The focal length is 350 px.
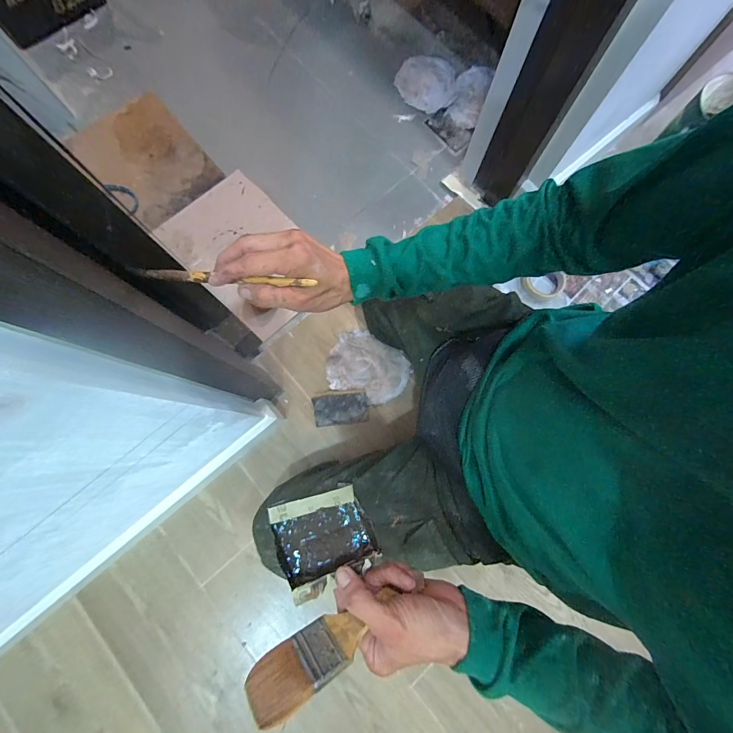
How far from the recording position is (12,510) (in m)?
0.318

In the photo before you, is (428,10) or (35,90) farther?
(428,10)

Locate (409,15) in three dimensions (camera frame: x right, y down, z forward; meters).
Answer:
(0.124, -0.998, 0.996)

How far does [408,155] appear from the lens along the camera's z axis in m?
0.916

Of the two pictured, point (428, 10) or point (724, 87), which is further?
point (428, 10)

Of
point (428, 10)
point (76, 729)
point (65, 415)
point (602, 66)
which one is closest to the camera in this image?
point (65, 415)

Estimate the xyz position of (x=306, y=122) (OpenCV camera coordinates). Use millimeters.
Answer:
(-162, -662, 948)

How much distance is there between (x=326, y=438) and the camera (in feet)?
2.519

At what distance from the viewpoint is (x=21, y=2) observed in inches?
34.40

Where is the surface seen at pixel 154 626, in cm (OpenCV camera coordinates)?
(-41.6, 51.2, 68.8)

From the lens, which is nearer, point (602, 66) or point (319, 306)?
point (319, 306)

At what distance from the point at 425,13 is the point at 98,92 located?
929 mm

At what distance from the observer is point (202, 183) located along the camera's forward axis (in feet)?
2.865

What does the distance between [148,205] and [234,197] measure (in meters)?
0.211

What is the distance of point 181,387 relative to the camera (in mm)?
410

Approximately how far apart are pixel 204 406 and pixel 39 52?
1.220m

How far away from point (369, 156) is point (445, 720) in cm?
126.1

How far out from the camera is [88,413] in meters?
0.282

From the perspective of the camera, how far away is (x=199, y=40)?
0.963 m

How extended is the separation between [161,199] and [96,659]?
39.32 inches

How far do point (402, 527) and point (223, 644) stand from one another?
50.8 cm

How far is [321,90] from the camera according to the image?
37.60 inches

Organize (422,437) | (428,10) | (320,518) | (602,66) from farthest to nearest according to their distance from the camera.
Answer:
(428,10) → (602,66) → (422,437) → (320,518)
